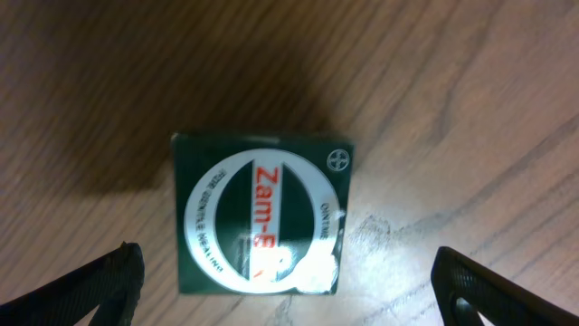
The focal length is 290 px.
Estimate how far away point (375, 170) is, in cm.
13.3
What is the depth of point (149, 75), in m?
0.116
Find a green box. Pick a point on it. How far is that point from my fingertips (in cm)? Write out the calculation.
Where the fingertips would meet: pixel (286, 269), depth ≈ 9.5 cm
Green box: pixel (262, 186), depth ≈ 10.3 cm
Forward = object depth − fingertip depth = 10.3 − 9.5 = 0.8 cm
Right of the fingertips ≈ -0.8 cm
Down from the fingertips ≈ -2.6 cm
Straight-line distance = √(forward² + right² + down²) = √(0.8² + (-0.8)² + (-2.6)²) = 2.8 cm
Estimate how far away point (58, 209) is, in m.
0.124
